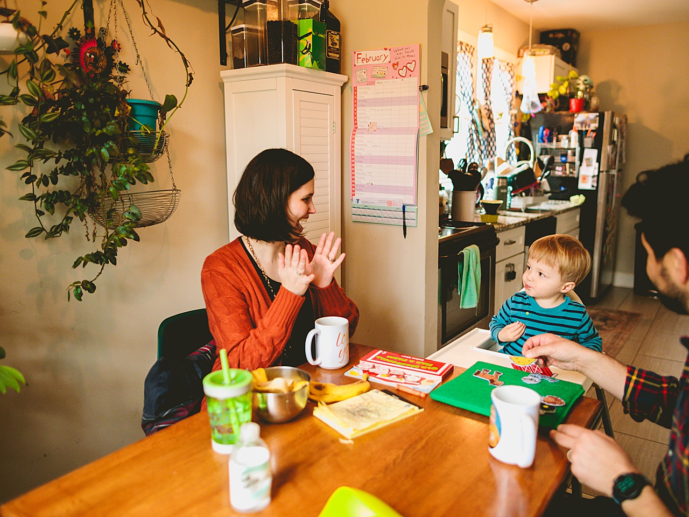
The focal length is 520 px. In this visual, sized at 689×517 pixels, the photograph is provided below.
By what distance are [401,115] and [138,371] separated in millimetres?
1649

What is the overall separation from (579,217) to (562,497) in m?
4.40

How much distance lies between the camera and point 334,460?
98cm

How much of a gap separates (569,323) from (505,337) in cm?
32

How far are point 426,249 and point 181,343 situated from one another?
1288 millimetres

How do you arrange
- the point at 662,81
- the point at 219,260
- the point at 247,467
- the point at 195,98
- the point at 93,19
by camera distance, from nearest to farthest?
the point at 247,467, the point at 219,260, the point at 93,19, the point at 195,98, the point at 662,81

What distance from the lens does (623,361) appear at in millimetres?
3543

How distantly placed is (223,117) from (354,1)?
0.85 m

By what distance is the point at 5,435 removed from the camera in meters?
1.78

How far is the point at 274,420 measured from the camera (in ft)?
3.59

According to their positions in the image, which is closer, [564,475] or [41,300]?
[564,475]

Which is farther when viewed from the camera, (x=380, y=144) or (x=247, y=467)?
(x=380, y=144)

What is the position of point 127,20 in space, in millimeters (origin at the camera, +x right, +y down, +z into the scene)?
(-838, -918, 2038)

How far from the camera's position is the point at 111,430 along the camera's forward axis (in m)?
2.14

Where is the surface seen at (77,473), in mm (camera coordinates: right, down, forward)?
(-483, 388, 956)

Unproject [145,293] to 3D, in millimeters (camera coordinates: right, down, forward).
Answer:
(-837, 146, 2220)

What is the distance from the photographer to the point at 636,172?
5.65 meters

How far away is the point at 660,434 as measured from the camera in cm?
266

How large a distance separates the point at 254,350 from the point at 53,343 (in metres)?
0.96

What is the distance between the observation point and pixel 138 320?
7.23ft

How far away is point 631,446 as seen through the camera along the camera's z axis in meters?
2.54

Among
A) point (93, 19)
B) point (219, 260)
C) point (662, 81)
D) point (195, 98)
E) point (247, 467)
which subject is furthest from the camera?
point (662, 81)

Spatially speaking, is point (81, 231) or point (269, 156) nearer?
point (269, 156)
